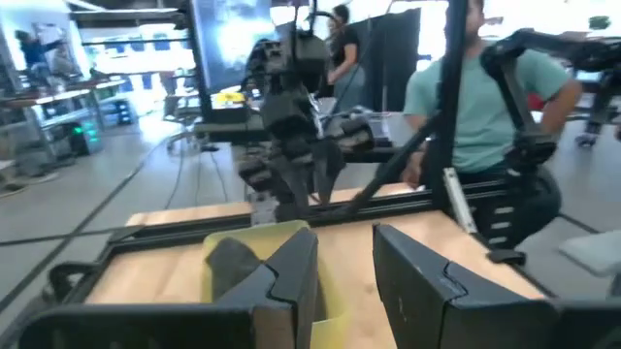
### Camera-wise, the surface at column 500, row 281 or the surface at column 98, row 167, which is closer?
The surface at column 500, row 281.

### closest to cam between the surface at column 401, row 158 and the surface at column 106, row 280?
The surface at column 106, row 280.

### Which is farther out, the surface at column 133, row 309 or the surface at column 21, row 64?
The surface at column 21, row 64.

### Work out how far the surface at column 12, row 172 is from the camera's viewpoint.
356.4 cm.

